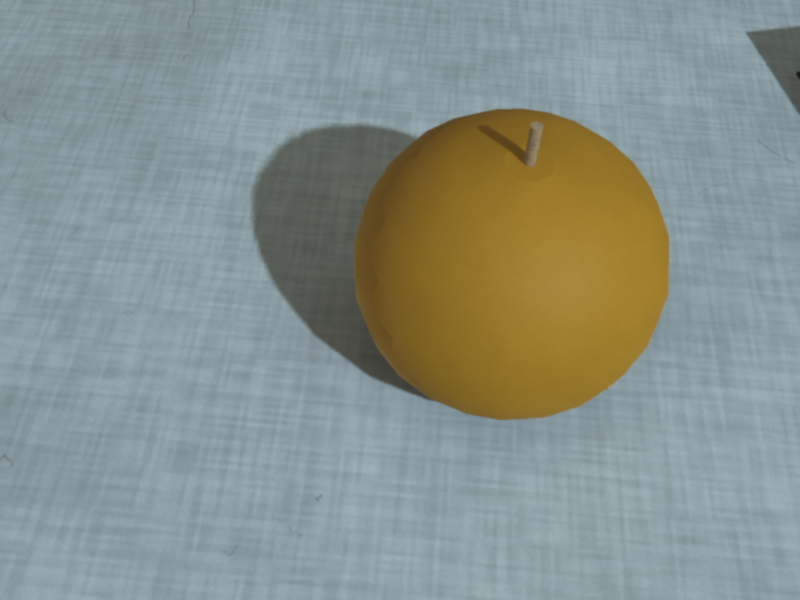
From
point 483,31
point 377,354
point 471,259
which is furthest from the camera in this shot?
point 483,31

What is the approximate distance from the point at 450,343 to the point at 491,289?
0.049 feet

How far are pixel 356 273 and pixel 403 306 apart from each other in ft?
0.066

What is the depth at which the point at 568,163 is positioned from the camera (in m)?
0.194

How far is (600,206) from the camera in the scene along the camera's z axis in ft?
0.624

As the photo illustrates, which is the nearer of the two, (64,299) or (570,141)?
(570,141)

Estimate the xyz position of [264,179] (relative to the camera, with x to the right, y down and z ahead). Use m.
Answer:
(-0.040, -0.036, 0.279)

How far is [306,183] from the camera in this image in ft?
0.915

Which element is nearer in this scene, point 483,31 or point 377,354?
point 377,354

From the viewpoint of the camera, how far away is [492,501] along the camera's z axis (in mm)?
220

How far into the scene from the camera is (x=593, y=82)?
311 mm

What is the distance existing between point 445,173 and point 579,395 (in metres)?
0.056

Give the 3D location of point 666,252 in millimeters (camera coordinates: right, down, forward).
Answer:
(58, -10, 204)

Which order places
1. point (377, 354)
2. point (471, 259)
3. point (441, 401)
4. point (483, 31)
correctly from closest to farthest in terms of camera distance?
1. point (471, 259)
2. point (441, 401)
3. point (377, 354)
4. point (483, 31)

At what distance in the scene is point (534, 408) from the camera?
20.3cm

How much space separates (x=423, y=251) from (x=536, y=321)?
27 millimetres

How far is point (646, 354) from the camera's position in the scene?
0.809ft

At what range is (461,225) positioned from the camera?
188 millimetres

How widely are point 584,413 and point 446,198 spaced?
7.6cm

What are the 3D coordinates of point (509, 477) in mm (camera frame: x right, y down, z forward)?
(26, 42, 224)

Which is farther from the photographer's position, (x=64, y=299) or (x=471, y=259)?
(x=64, y=299)

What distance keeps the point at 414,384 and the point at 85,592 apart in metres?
0.085

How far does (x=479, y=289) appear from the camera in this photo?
186 millimetres
